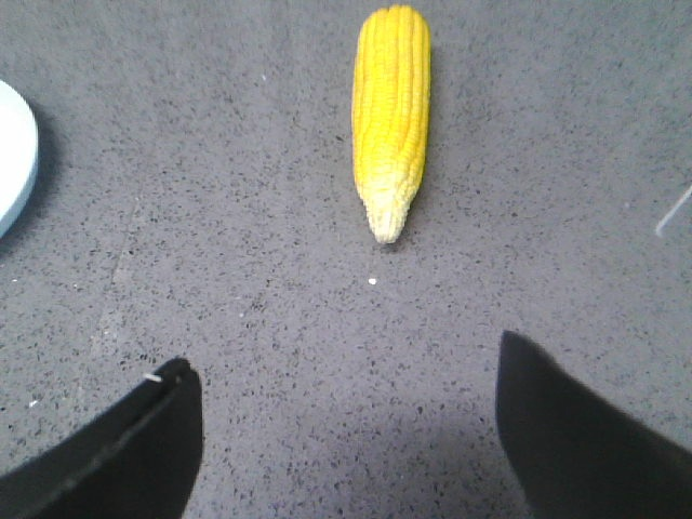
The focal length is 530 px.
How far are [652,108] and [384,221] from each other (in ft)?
0.756

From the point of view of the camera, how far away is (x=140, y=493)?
8.6 cm

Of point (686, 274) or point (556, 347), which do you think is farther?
point (686, 274)

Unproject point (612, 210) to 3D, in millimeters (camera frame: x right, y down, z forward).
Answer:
(170, -23, 338)

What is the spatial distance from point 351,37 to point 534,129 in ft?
0.513

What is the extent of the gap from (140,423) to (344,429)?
19.4cm

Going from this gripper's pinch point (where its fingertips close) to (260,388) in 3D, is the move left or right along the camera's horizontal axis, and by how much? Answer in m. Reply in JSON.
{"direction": "left", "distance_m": 0.046}

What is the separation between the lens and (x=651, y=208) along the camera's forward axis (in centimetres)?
33.9

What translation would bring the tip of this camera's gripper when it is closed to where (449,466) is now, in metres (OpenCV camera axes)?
(0.049, 0.075, 0.143)

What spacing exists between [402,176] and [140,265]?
160mm

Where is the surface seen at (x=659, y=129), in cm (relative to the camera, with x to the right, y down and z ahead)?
(22.0, -8.2, 37.3)

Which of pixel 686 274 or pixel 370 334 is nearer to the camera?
pixel 370 334

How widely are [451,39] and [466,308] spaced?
0.228 m

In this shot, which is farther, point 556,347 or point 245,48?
point 245,48

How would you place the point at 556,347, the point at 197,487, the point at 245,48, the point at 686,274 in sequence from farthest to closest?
the point at 245,48
the point at 686,274
the point at 556,347
the point at 197,487

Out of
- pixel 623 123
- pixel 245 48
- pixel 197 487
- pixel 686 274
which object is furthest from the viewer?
pixel 245 48

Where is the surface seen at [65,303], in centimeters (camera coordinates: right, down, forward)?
(-15.4, 3.1, 29.7)

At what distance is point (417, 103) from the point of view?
328 millimetres

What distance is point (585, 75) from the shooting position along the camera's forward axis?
15.70 inches

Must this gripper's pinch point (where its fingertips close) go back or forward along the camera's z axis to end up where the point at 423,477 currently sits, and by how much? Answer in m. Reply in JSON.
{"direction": "forward", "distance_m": 0.141}

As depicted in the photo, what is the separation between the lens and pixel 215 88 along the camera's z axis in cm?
38.3

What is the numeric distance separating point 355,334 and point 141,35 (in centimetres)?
28.9

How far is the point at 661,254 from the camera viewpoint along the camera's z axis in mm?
322

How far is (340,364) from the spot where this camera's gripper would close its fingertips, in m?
0.170

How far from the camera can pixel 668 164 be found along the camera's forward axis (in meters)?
0.357

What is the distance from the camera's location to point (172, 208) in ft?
1.086

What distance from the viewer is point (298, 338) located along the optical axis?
0.953 feet
